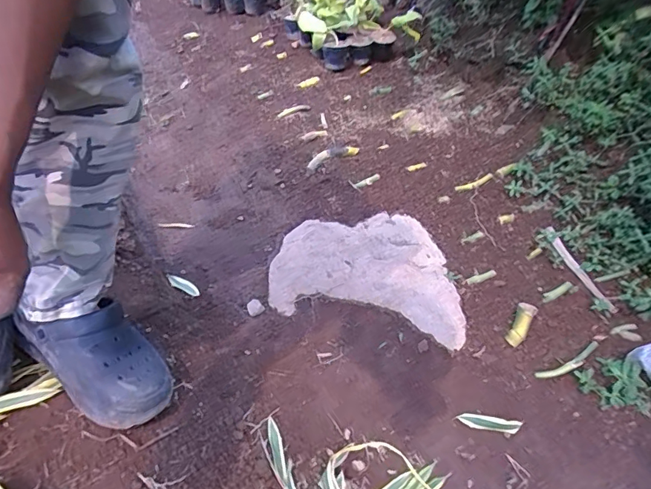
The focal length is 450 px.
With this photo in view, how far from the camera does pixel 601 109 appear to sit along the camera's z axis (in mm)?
1149

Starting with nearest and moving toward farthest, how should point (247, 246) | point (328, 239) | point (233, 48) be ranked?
point (328, 239)
point (247, 246)
point (233, 48)

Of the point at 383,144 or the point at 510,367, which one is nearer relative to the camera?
the point at 510,367

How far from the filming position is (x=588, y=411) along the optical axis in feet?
2.59

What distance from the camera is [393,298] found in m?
0.91

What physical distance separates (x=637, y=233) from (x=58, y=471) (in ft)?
3.79

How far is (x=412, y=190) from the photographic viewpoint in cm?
116.7

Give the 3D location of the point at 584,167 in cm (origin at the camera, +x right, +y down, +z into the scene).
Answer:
(68.7, -20.3, 118.7)

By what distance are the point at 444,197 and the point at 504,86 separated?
481 mm

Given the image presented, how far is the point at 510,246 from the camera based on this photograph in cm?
105.3

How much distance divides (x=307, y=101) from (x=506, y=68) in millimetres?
622

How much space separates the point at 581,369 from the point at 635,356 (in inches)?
4.30

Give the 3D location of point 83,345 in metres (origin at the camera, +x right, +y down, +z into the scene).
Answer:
(-0.320, 0.134, 0.591)

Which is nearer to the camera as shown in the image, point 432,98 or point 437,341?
point 437,341

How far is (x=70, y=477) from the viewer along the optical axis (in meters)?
0.53

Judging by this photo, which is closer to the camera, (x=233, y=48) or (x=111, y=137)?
(x=111, y=137)

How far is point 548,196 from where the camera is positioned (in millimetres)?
1161

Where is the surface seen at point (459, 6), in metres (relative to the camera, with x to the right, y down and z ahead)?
(0.460, -0.815, 1.537)

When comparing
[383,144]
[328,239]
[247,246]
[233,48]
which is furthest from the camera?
[233,48]

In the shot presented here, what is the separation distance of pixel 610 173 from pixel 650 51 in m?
0.29

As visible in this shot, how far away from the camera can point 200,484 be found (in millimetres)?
561

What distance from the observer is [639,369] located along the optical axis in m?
0.81

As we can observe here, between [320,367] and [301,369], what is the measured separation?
0.117 feet
